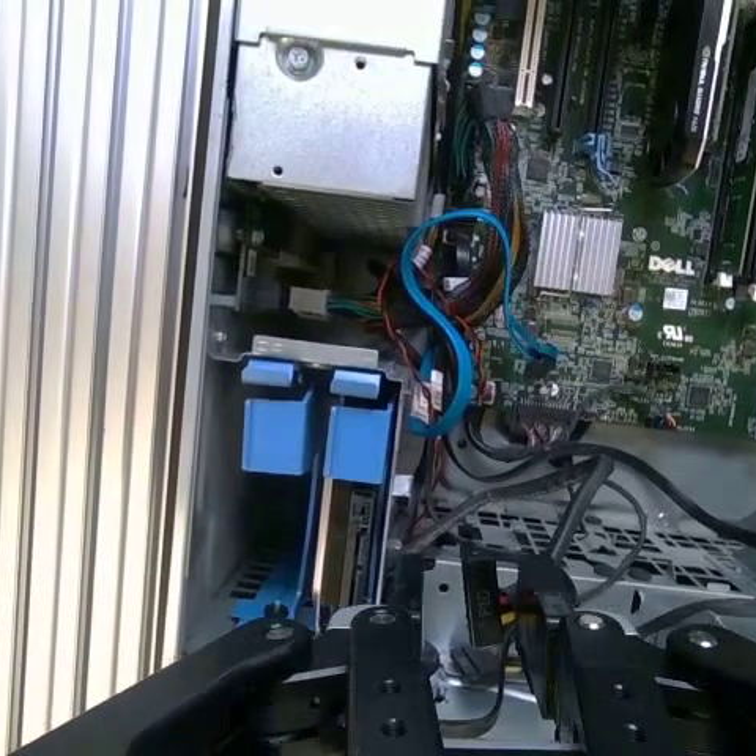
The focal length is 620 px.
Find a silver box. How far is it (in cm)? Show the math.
Location: (331, 133)
Edge pixels: (234, 107), (431, 120)
Span in pixels = sqrt((431 - 234)^2 + (120 - 107)^2) = 197 px
Real span: about 6.3 cm
Distance = focal length * real span / span in pixels = 620 * 6.3 / 197 = 19.8 cm
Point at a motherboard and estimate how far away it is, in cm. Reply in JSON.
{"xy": [741, 300], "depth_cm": 34.5}
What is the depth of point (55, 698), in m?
0.396
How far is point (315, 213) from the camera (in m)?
0.249
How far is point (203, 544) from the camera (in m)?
0.248
